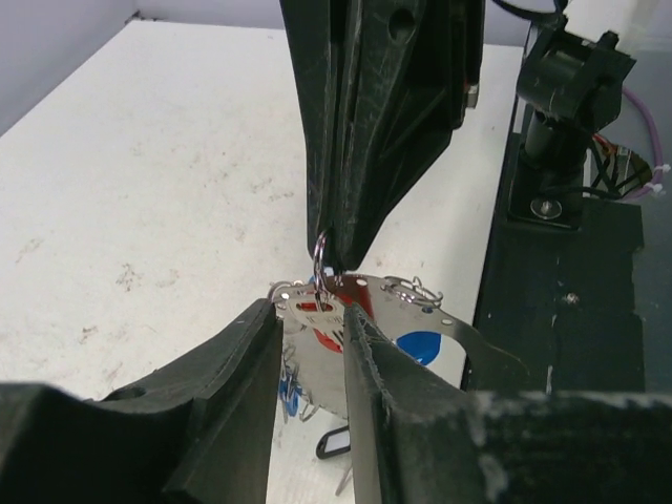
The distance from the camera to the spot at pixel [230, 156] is 57.6 centimetres.
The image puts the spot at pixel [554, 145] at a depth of 46.9 centimetres.
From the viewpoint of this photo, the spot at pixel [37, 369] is 41.6 centimetres away.
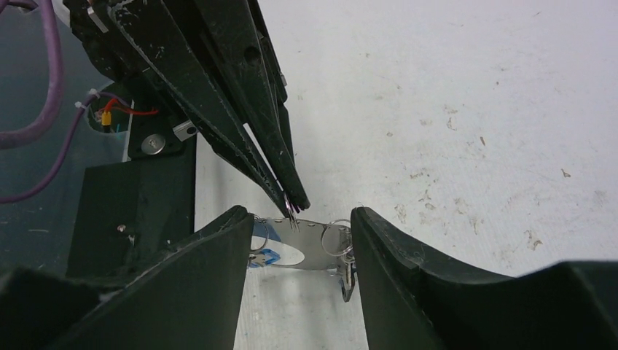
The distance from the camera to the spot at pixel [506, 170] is 35.6 centimetres.
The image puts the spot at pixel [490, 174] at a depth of 35.4 centimetres.
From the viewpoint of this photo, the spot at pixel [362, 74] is 43.4 centimetres away.
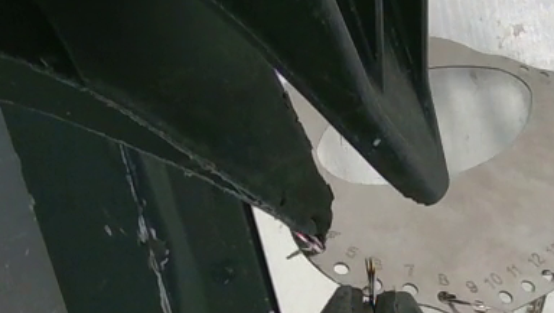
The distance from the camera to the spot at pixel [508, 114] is 27.5 centimetres.
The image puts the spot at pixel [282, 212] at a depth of 15.3 centimetres.
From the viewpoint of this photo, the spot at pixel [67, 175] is 38.1 centimetres away.
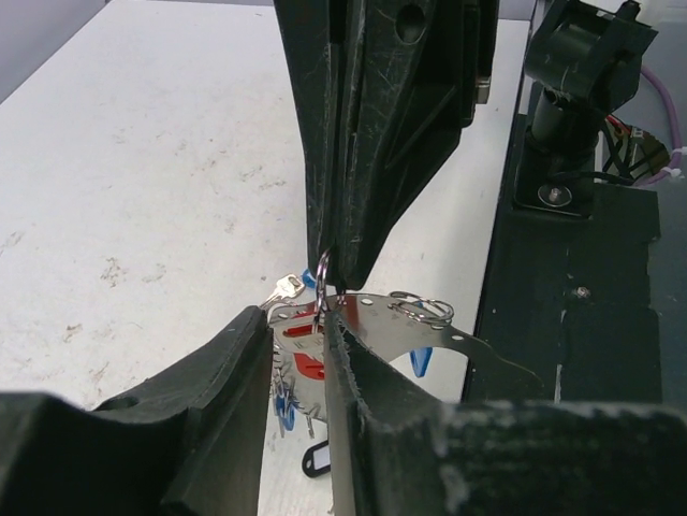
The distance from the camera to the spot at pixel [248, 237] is 46.8 centimetres.
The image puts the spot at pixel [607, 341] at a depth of 37.8 centimetres.
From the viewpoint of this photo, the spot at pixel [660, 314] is 39.1 centimetres away.
